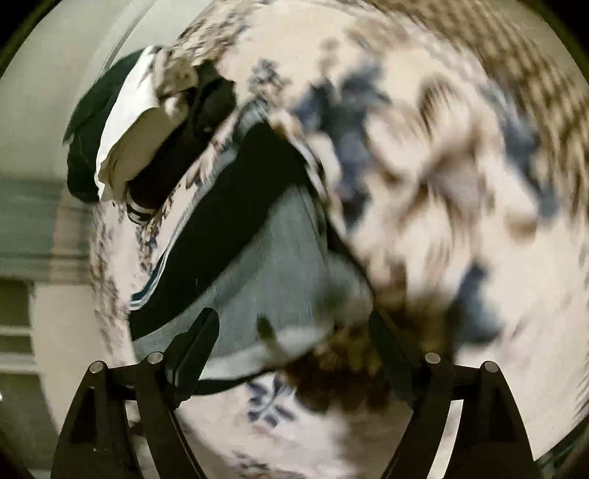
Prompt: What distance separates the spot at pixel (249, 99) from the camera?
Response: ~10.3 inches

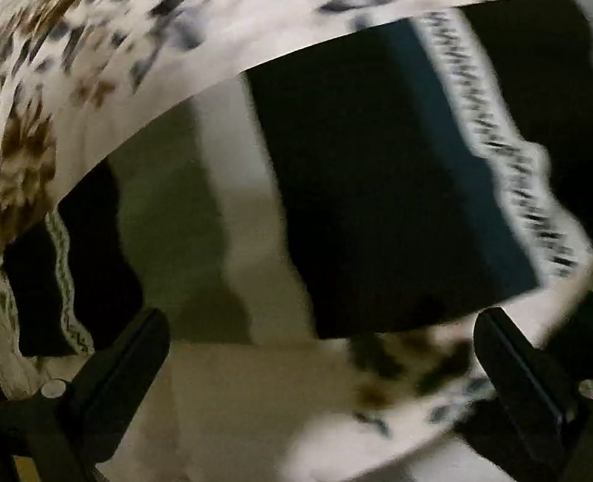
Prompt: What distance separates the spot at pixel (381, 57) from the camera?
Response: ~6.4 inches

